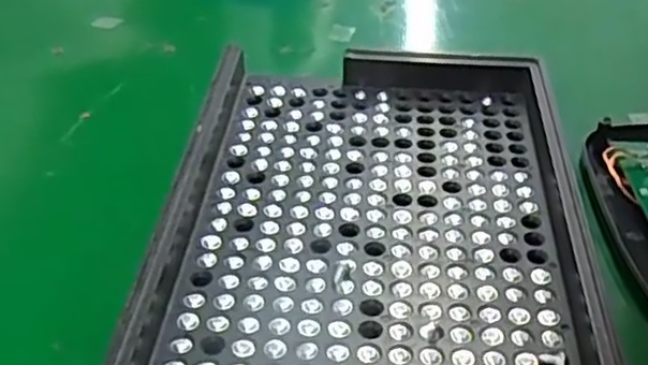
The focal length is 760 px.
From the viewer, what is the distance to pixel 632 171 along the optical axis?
20.4 cm

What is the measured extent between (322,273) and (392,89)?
0.077m

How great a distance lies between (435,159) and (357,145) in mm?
21

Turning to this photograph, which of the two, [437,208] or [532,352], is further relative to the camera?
[437,208]

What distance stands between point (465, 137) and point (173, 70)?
0.543 meters

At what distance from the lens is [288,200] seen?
0.182 metres

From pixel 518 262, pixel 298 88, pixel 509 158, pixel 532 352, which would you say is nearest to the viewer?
pixel 532 352

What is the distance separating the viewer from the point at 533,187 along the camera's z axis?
185mm

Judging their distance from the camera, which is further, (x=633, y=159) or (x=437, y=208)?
(x=633, y=159)

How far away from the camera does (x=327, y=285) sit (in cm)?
15.8

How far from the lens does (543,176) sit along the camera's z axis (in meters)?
0.189

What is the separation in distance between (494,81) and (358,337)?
0.102 meters

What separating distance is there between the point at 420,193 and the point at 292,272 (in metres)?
0.040

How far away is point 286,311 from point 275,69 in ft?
1.546

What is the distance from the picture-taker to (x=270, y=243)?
0.557 ft

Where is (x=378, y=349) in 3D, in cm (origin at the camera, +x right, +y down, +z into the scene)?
(1.0, 3.2, 14.4)

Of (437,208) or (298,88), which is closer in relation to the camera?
(437,208)

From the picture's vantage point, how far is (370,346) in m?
0.145

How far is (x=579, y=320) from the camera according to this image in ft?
0.490

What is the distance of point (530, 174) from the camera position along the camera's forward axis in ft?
0.622

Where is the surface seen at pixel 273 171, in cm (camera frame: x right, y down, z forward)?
(-1.2, -0.2, 19.1)

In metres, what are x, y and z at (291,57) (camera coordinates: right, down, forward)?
(-0.025, -0.096, 0.608)

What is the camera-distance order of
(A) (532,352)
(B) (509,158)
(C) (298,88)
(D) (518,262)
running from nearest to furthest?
(A) (532,352) → (D) (518,262) → (B) (509,158) → (C) (298,88)
